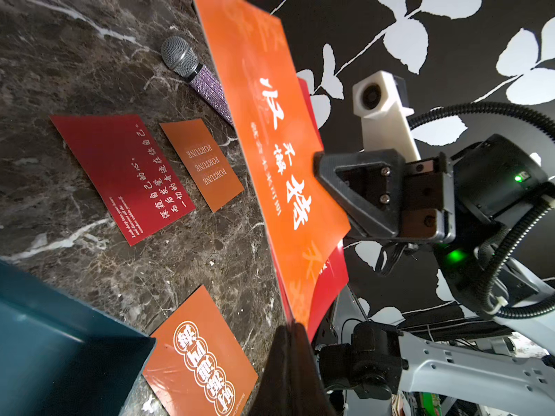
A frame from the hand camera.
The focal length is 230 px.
how about point [205, 271], is it farther than 200 millimeters from the camera
Write 1 for yes and 0 for no.
1
how about point [506, 198], is it farther than 130 millimeters from the camera
Write 1 for yes and 0 for no.
1
how about point [502, 237], is it farther than 360 millimeters from the camera
Write 1 for yes and 0 for no.
0
